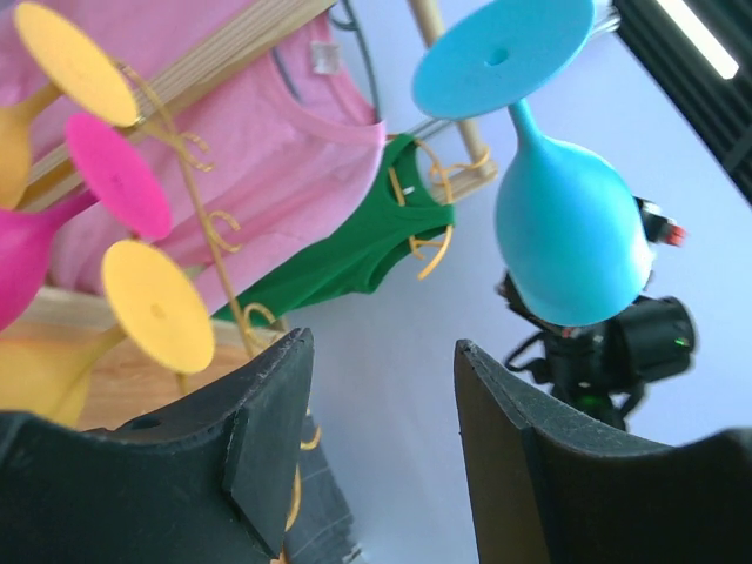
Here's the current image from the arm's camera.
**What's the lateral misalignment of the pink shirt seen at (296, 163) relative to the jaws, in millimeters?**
101mm left

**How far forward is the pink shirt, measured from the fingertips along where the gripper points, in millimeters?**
339mm

